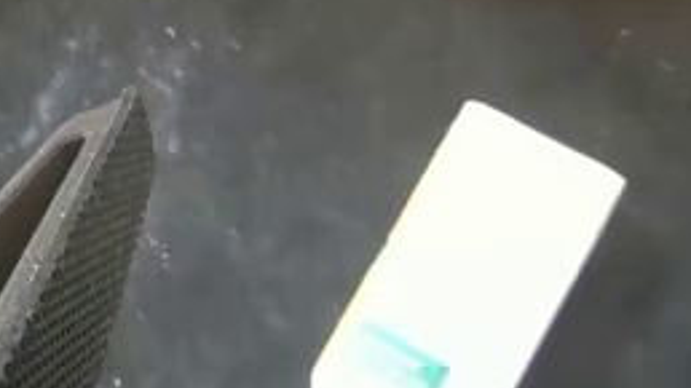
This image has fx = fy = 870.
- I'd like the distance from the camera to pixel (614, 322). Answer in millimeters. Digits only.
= 228
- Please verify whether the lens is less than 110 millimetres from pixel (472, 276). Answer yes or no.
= no
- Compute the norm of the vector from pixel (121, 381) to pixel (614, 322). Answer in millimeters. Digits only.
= 138
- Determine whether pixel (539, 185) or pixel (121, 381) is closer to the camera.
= pixel (539, 185)
